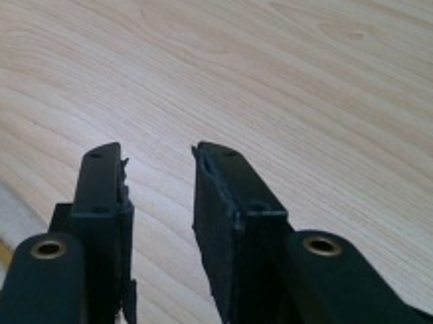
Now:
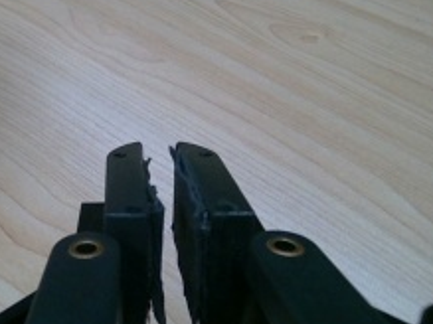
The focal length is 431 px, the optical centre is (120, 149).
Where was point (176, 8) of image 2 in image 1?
[235, 9]
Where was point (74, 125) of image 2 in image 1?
[151, 103]
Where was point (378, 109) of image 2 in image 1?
[420, 95]
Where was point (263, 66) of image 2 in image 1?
[316, 58]
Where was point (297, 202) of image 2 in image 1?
[350, 168]
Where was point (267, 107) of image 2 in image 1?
[321, 92]
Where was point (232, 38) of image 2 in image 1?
[286, 35]
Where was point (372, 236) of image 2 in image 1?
[418, 196]
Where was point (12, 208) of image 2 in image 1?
hidden
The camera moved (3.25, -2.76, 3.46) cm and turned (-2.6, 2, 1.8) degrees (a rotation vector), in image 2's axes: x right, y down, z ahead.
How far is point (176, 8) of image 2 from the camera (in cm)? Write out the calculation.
Same point in image 1: (235, 9)
Lens distortion: small
Corrected for the turn = (235, 9) rotated by (2.6, -2, -1.8) degrees = (216, -15)
Parallax in x = 216 − 176 = 40 px
Pixels from centre = 216 − 120 = 96 px
Depth = (focal length × move right − pixels from centre × move ahead) ÷ parallax = (431 × 3.25 − 96 × 3.46) ÷ 40 = (1400.75 − 332.16) ÷ 40 = 1068.59 ÷ 40 = 26.7 cm
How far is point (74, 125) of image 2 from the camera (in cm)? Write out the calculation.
Same point in image 1: (151, 103)
Lens distortion: small
Corrected for the turn = (151, 103) rotated by (2.6, -2, -1.8) degrees = (134, 82)
Parallax in x = 134 − 74 = 60 px
Pixels from centre = 134 − 120 = 14 px
Depth = (focal length × move right − pixels from centre × move ahead) ÷ parallax = (431 × 3.25 − 14 × 3.46) ÷ 60 = (1400.75 − 48.44) ÷ 60 = 1352.31 ÷ 60 = 22.5 cm
